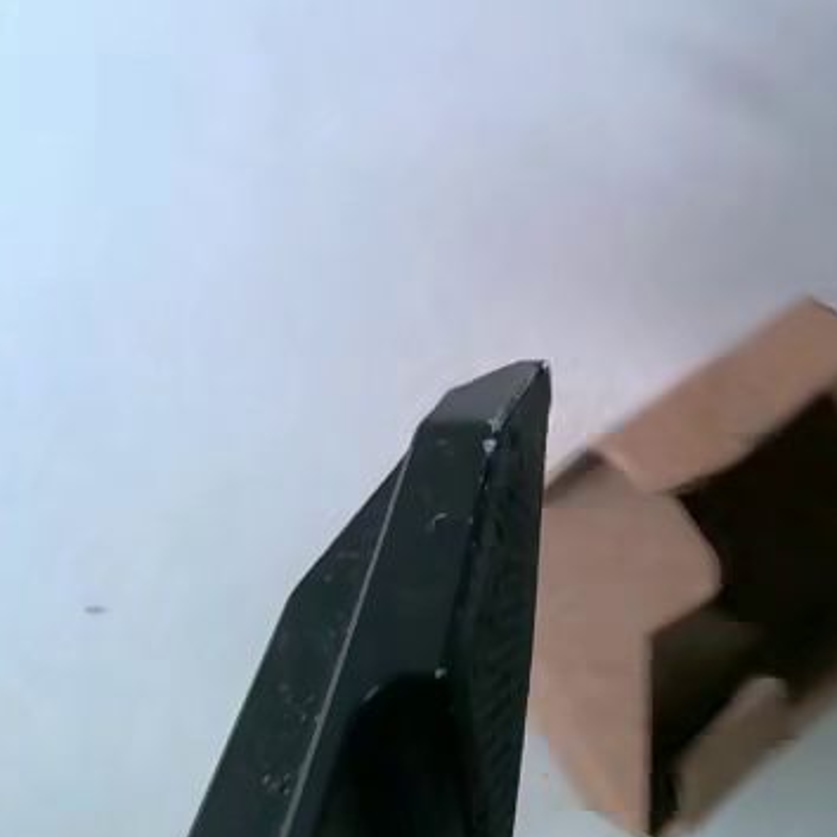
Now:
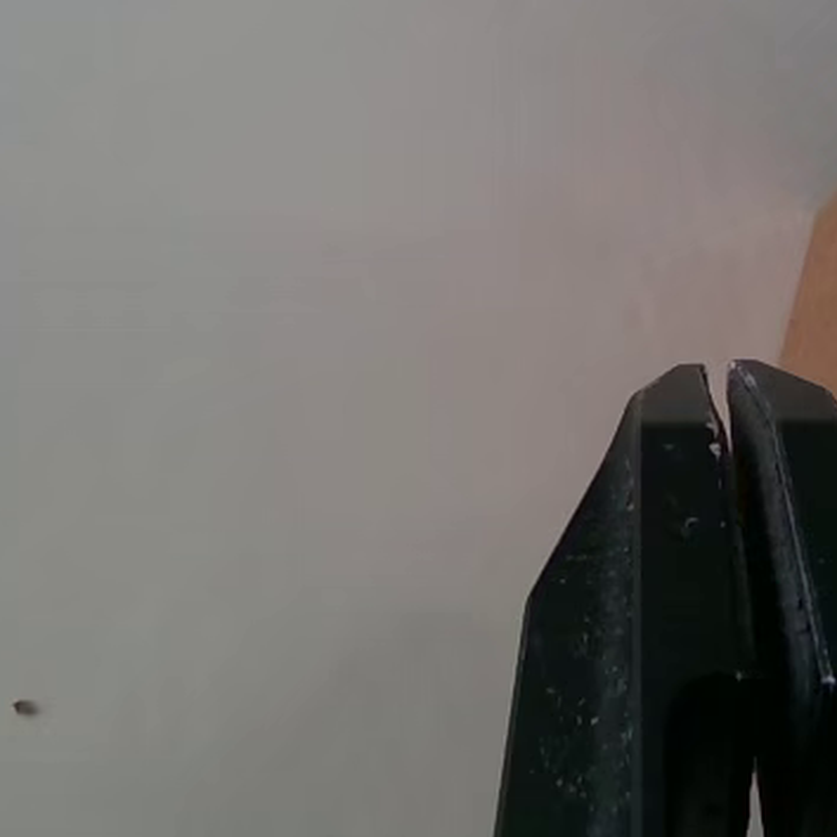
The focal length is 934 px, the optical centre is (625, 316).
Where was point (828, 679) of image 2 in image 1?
on the gripper
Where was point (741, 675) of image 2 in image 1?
on the gripper
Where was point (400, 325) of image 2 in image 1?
[269, 428]
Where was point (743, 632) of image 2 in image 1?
on the gripper
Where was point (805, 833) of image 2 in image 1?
on the gripper
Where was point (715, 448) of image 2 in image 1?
on the gripper
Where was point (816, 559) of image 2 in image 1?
on the gripper
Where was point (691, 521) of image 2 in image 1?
on the gripper
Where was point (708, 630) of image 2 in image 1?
on the gripper
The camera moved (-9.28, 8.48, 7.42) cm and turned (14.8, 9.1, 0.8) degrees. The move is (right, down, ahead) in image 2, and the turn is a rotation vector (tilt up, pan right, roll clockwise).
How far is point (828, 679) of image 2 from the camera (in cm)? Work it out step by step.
Match in image 1: it moves with the camera, so can't triangulate
Depth ≈ 5.7 cm
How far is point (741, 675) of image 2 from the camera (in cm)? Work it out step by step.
Match in image 1: it moves with the camera, so can't triangulate
Depth ≈ 5.9 cm
